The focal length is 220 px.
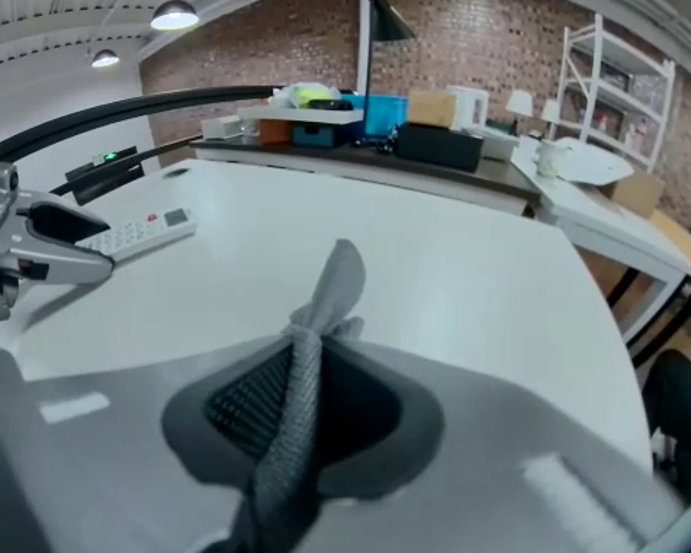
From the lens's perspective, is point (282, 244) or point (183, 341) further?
point (282, 244)

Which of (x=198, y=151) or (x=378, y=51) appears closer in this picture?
(x=198, y=151)

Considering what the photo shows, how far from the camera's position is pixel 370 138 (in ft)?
2.063

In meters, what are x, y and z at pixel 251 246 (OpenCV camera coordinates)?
(-0.092, -0.028, 0.200)

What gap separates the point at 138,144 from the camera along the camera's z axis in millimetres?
3249

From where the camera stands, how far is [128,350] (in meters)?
0.107

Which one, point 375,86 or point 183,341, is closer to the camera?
point 183,341

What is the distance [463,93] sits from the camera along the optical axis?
683 millimetres

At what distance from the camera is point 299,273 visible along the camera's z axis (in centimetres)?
18.1

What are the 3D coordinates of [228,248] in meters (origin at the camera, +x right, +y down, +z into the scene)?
(-0.114, -0.024, 0.193)

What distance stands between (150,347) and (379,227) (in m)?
0.236

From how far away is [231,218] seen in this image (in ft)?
0.760

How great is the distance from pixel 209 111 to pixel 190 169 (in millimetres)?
3980

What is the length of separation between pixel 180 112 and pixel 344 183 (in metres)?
5.113

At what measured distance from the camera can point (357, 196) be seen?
29.1 cm

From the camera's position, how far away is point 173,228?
185 mm

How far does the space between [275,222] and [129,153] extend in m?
6.421

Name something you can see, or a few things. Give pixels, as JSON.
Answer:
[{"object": "cloth", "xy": [301, 399]}]
